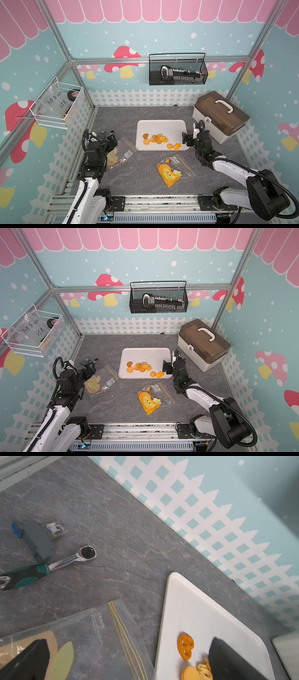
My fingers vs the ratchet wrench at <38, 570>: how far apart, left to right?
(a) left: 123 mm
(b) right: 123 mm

a

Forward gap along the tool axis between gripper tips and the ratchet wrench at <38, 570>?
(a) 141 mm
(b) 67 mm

a

